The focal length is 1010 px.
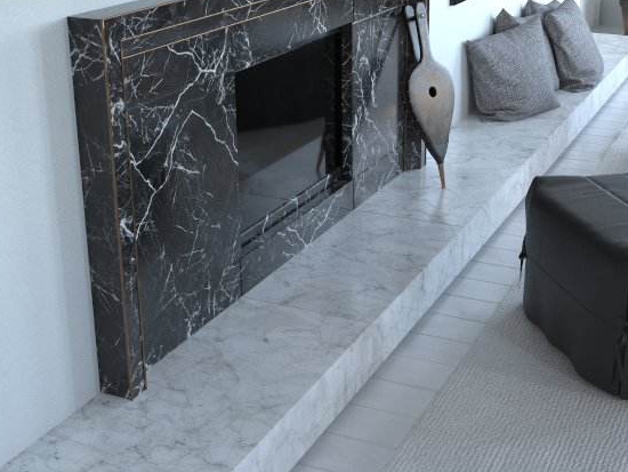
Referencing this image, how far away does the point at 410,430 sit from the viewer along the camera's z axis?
2.23 m

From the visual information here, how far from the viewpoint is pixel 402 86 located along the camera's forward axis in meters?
3.15

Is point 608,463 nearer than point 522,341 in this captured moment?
Yes

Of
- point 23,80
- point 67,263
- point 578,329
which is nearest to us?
point 23,80

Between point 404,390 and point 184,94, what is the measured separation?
85 centimetres

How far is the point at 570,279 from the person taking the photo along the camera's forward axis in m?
2.41

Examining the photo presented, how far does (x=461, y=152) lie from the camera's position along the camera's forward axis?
3.60 metres

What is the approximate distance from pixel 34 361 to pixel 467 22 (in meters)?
2.52

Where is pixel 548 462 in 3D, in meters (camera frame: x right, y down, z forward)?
(0.48, 0.47, 2.10)

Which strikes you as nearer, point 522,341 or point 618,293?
point 618,293

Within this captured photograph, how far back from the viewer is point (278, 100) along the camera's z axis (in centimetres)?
262

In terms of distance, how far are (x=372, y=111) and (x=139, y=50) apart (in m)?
1.24

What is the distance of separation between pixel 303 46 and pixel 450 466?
119cm

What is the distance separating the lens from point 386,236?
2872 millimetres

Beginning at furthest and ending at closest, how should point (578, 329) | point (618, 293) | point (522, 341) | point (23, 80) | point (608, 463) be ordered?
point (522, 341)
point (578, 329)
point (618, 293)
point (608, 463)
point (23, 80)

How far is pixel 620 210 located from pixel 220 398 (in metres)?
1.06

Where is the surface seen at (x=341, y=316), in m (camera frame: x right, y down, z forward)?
(0.07, 0.19, 2.41)

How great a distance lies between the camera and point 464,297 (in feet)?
9.33

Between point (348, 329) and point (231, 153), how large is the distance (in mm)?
489

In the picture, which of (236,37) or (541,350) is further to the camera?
(541,350)

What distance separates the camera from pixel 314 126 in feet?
9.32

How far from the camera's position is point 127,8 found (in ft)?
6.26

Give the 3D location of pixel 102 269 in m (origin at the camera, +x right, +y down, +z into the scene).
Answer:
(-0.41, 0.06, 2.00)
